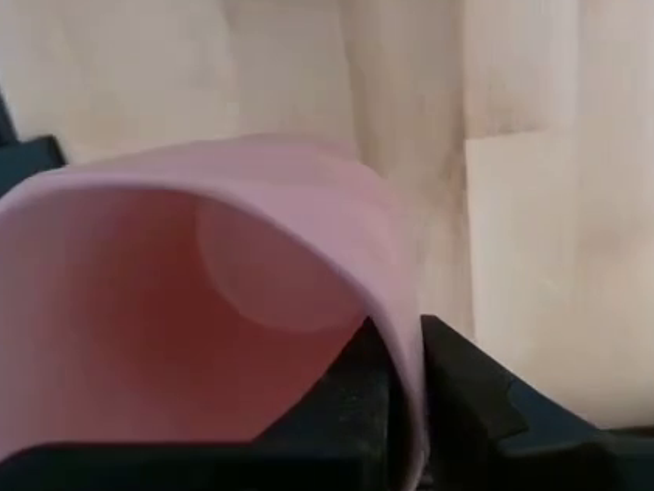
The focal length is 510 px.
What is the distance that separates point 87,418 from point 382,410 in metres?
0.09

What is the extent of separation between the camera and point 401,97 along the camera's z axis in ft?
0.67

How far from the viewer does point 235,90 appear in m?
0.21

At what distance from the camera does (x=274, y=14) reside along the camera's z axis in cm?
19.7

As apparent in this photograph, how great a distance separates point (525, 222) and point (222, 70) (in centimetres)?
14.2

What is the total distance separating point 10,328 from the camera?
0.355 feet

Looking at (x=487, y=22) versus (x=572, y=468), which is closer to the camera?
(x=572, y=468)

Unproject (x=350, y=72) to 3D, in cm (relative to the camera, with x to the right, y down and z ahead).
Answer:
(0.9, -6.9, 20.2)

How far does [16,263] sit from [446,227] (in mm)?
164

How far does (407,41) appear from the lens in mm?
195

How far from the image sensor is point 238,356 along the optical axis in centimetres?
16.0

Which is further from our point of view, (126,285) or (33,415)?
(126,285)

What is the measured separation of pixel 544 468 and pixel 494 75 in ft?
0.59

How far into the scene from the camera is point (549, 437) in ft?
0.19

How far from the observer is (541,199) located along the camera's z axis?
213mm

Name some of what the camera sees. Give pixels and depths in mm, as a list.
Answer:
- pink faceted ceramic mug (162,291): 151 mm

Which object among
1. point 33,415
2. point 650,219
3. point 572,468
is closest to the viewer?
point 572,468

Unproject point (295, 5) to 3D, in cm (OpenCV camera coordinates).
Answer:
(-1.2, -9.1, 19.5)
